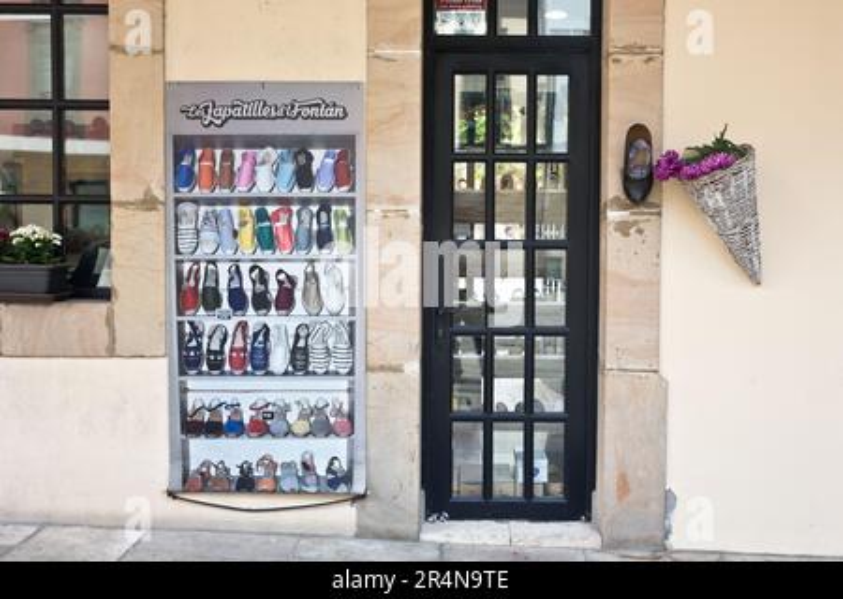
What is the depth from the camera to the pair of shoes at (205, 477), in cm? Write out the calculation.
Edges: (185, 482), (234, 481)
Real size parallel to the image plane: about 26.9 cm
Size in the image = sqrt((234 - 185)^2 + (482 - 481)^2) = 49 px
Focal length: about 1000 px
Depth = focal length * real size / size in the image = 1000 * 26.9 / 49 = 549.0 cm
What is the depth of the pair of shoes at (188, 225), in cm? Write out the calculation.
Edges: (187, 201), (187, 254)
Real size parallel to the image plane: about 29.1 cm
Size in the image = 254 - 201 = 53 px
Depth = focal length * real size / size in the image = 1000 * 29.1 / 53 = 549.1 cm
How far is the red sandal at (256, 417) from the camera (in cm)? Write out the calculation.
Edges: (257, 401), (257, 438)
Real size parallel to the image plane: about 20.4 cm
Size in the image = 438 - 401 = 37 px
Depth = focal length * real size / size in the image = 1000 * 20.4 / 37 = 551.4 cm
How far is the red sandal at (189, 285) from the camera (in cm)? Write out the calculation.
Edges: (189, 262), (189, 315)
Real size parallel to the image plane: about 28.9 cm
Size in the image = 315 - 262 = 53 px
Depth = focal length * real size / size in the image = 1000 * 28.9 / 53 = 545.3 cm
